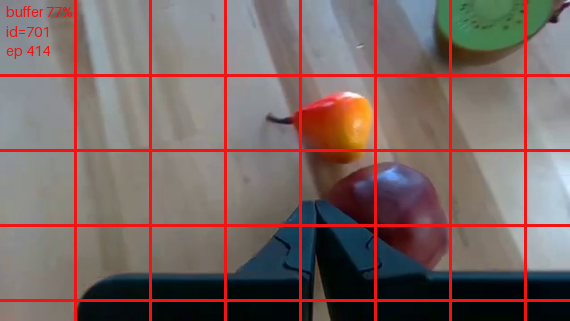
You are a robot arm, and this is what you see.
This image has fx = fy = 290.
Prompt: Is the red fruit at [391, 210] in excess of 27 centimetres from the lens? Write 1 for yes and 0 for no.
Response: 0

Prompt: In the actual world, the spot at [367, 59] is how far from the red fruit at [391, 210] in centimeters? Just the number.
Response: 9.1

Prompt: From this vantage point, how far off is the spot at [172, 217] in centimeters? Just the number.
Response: 12.7

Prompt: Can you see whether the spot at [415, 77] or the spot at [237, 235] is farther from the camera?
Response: spot at [415, 77]

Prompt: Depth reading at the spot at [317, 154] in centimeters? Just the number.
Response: 14.3

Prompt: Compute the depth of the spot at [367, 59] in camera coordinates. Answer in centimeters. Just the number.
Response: 16.0

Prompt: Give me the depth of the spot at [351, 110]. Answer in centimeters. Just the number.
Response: 12.6

